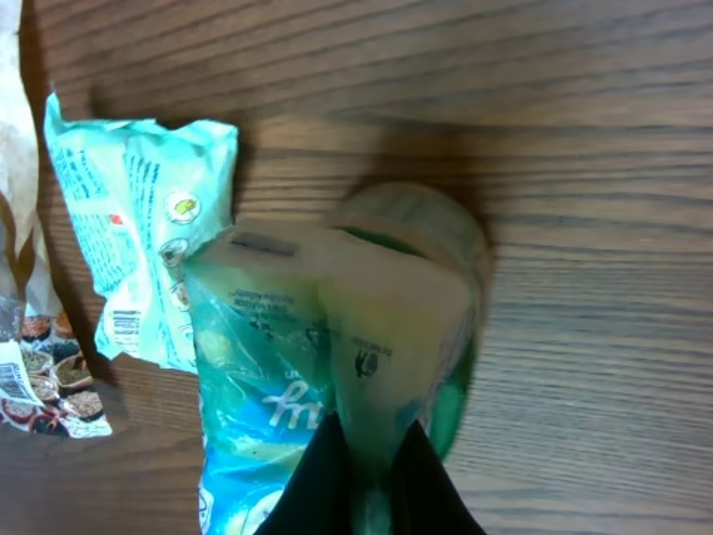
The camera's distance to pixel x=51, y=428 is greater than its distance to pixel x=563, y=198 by 0.106 m.
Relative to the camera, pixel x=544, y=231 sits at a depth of 0.167 m.
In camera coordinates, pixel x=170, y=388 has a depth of 0.261 m.
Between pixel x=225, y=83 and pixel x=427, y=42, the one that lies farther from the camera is pixel x=225, y=83.
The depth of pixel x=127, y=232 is 0.199 m.
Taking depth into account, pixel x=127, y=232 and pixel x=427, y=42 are 0.137 m apart.
